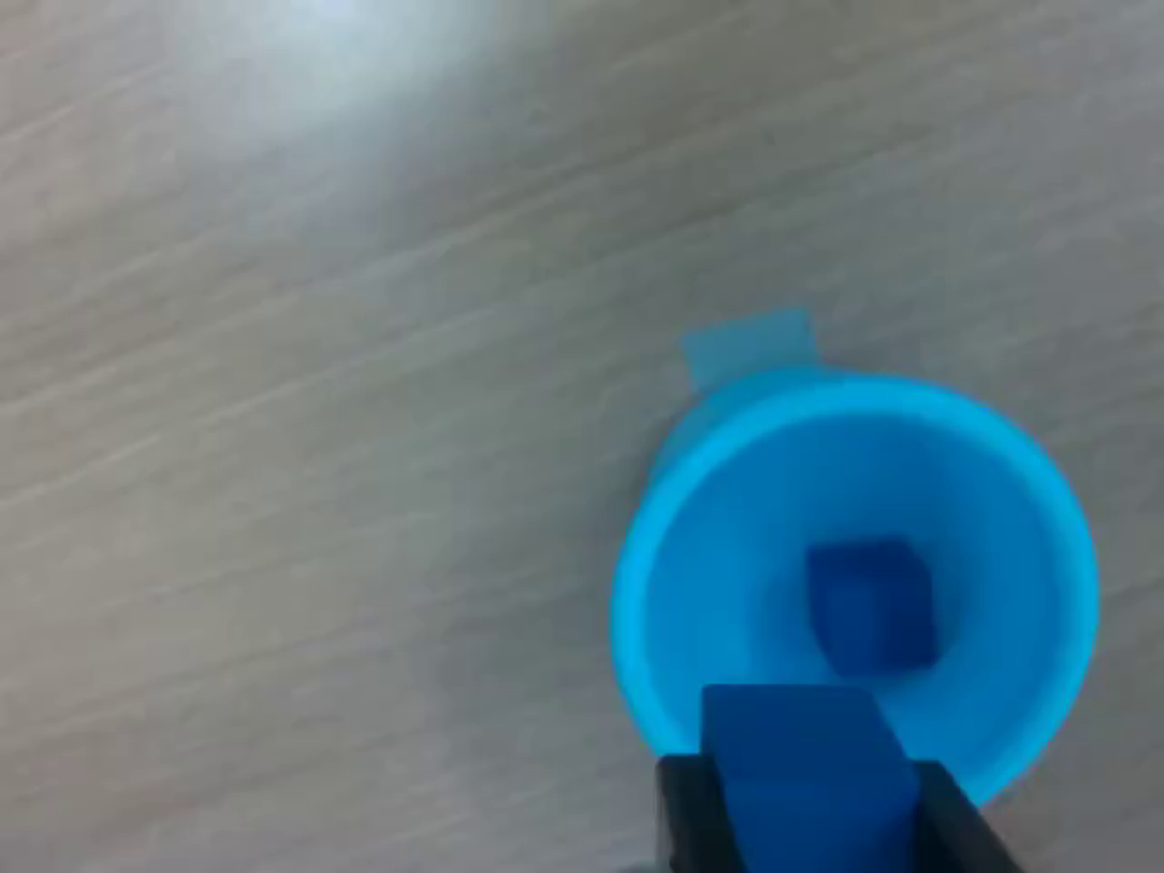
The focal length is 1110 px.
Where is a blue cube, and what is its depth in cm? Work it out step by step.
Pixel: (870, 592)
Endpoints: (865, 542), (878, 673)
Apparent size = √((878 - 865)² + (673 - 542)²) = 132 px
Physical size ≈ 3.5 cm
Distance = focal length × physical size / apparent size = 1110 × 3.5 / 132 = 29.4 cm
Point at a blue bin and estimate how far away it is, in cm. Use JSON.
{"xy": [790, 462], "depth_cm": 29.3}
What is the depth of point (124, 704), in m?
0.319
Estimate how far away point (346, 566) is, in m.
0.308
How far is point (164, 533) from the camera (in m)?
0.307
